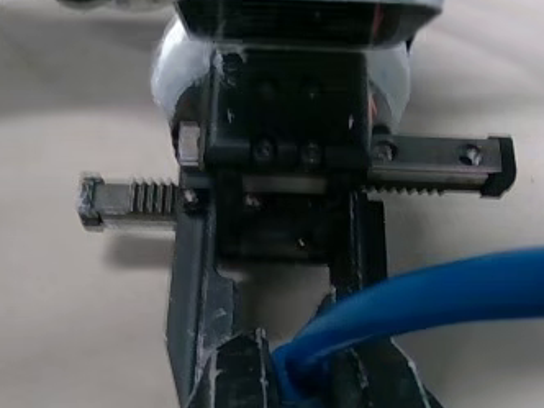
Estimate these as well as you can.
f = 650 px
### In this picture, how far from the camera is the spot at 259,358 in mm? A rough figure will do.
About 79 millimetres.

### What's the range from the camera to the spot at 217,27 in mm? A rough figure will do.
I'd say 105 millimetres.

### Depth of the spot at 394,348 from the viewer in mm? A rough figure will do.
About 80 millimetres from the camera.

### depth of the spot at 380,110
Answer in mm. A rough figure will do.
About 160 millimetres.

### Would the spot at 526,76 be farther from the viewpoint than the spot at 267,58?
Yes

